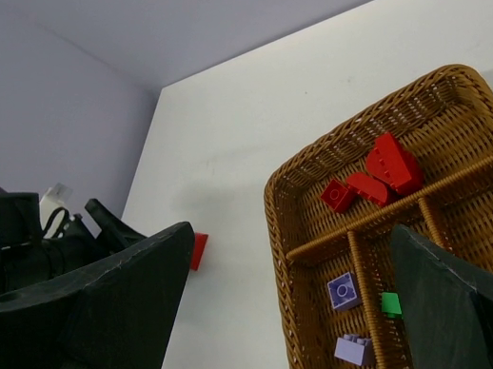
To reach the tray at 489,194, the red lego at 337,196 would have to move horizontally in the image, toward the right.
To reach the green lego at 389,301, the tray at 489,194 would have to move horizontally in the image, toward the left.
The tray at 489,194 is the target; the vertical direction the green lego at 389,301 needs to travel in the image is up.
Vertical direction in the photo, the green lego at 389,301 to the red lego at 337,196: up.
